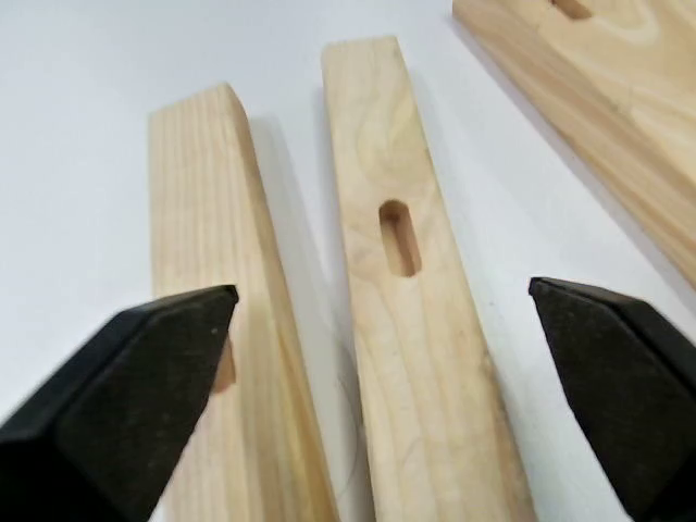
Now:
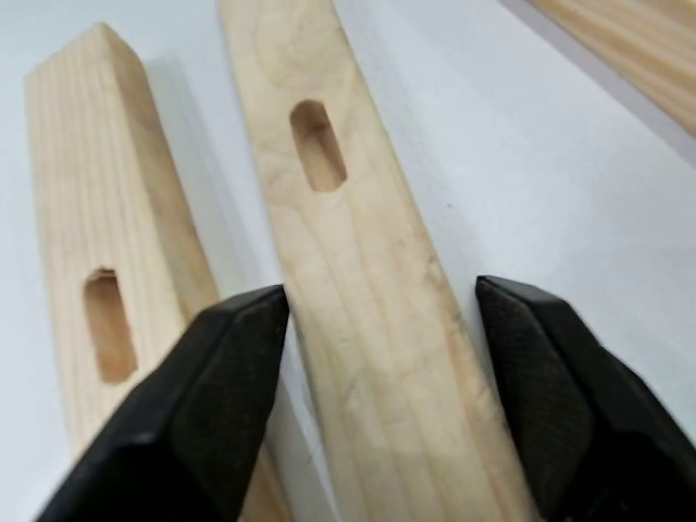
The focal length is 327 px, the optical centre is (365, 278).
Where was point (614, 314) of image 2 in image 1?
hidden
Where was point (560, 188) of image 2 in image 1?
hidden
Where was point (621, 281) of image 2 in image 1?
hidden
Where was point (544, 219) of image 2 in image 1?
hidden
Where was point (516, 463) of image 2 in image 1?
out of view
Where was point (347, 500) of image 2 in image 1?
out of view
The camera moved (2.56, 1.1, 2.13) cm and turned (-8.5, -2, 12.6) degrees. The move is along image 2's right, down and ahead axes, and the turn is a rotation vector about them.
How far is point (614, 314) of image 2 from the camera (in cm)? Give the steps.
Same point in image 1: hidden, so can't triangulate
Depth ≈ 9.3 cm
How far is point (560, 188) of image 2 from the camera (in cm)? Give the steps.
Same point in image 1: hidden, so can't triangulate
Depth ≈ 10.8 cm
